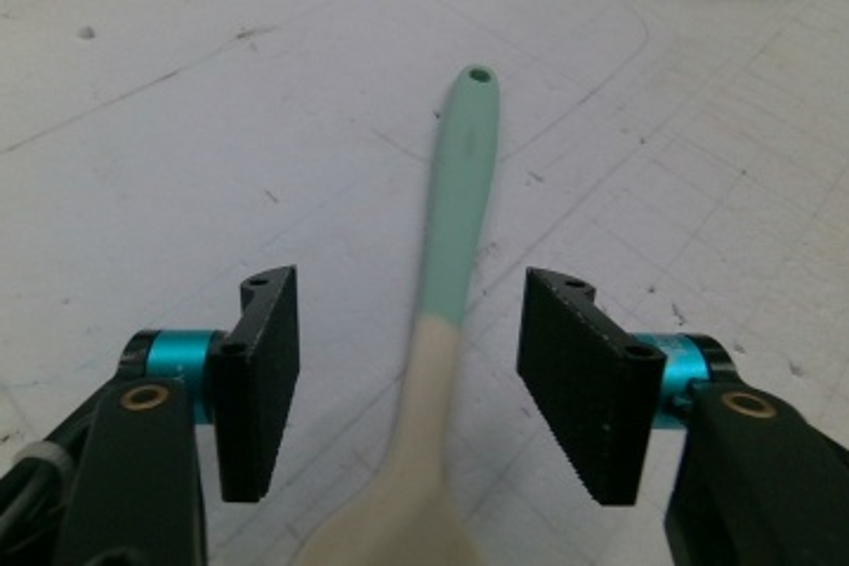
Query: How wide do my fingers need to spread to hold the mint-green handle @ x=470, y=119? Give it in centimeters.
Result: about 1.8 cm
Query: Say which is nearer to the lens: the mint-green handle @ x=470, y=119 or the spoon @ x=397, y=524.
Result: the spoon
